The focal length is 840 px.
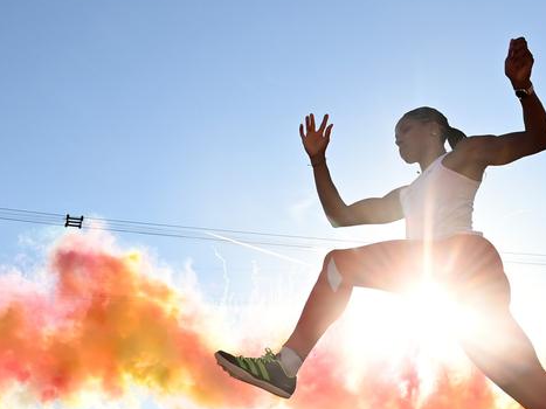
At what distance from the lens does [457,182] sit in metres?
3.87

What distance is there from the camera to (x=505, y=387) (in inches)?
143

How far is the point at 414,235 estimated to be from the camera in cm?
388

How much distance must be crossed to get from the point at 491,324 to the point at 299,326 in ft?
2.78

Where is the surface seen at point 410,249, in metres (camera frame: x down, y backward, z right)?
(0.20, -3.67, 0.61)

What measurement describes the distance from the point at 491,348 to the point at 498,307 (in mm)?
176

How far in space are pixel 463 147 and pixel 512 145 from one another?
10.5 inches

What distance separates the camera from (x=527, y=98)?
11.6ft

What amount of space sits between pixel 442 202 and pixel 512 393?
901 millimetres

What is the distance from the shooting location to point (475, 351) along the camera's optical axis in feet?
11.7

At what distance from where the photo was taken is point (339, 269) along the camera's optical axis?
374 cm

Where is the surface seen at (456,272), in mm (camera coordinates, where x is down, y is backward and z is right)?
(295, -3600, 791)

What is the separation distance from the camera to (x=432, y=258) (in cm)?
364

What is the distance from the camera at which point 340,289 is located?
374 cm

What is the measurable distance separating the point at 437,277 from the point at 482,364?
42 cm

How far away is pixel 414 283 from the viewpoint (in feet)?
11.9

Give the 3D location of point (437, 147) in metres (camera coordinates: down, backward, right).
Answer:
(-0.28, -4.14, 0.81)

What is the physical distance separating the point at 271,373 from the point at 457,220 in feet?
3.56
